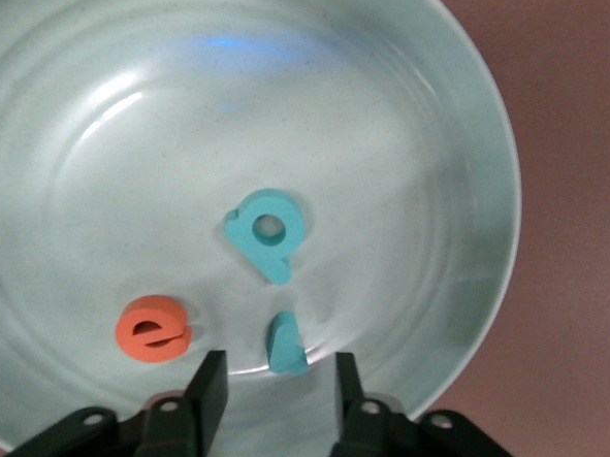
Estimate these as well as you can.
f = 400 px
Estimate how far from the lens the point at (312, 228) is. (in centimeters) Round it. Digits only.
15
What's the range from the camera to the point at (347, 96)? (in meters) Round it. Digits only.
0.13
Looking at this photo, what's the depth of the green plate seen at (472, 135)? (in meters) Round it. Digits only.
0.13
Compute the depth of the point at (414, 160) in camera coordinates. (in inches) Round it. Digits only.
5
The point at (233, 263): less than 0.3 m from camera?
Yes.
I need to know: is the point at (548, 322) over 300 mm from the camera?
No.
